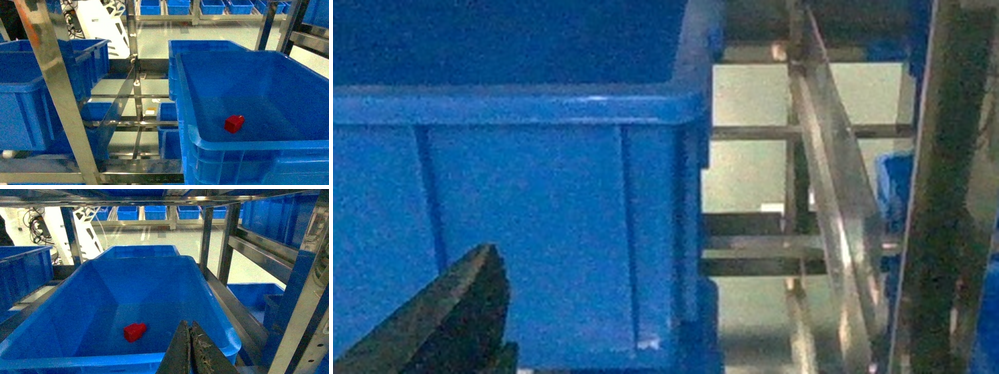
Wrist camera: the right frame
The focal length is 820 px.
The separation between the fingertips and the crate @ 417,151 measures 352 mm.
